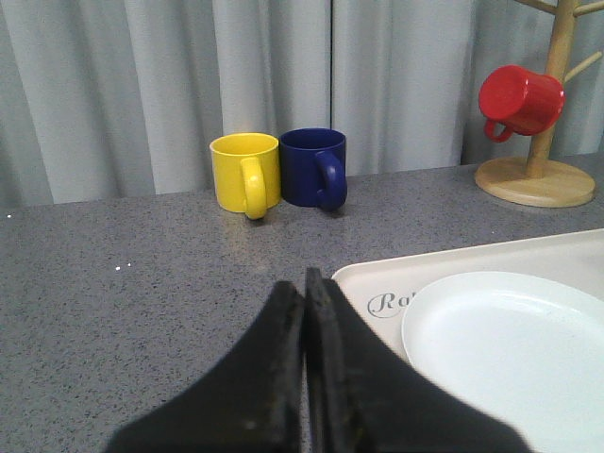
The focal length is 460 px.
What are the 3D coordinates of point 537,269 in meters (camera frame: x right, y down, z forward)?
(0.231, 0.063, 0.460)

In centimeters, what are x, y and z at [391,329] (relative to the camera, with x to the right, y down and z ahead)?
(7.5, 10.6, 39.5)

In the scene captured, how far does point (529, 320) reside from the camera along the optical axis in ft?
1.291

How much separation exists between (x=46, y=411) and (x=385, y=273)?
0.307 meters

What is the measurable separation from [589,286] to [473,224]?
0.466 feet

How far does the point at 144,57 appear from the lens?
57.6 centimetres

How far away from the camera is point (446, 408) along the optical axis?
0.064m

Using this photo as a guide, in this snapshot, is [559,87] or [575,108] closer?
[559,87]

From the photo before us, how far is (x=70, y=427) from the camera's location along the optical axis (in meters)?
0.320

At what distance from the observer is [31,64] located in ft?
1.835

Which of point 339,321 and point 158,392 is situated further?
point 158,392

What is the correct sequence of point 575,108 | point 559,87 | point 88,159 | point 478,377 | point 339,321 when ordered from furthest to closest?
point 575,108 > point 88,159 > point 559,87 > point 478,377 > point 339,321

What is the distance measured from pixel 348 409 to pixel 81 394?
34.4 centimetres

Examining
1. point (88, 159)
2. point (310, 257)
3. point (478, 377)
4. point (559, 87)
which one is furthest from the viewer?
point (88, 159)

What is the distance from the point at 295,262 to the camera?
49.1cm

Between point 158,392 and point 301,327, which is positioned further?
point 158,392

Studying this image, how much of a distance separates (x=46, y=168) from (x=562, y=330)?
2.037 ft

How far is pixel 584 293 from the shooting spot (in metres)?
0.391

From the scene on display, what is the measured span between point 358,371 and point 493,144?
2.362ft

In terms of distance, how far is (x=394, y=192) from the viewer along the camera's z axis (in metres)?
0.636

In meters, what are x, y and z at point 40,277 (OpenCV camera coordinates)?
(-0.272, 0.075, 0.483)

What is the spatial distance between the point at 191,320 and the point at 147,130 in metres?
0.308

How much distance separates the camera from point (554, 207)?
1.899ft
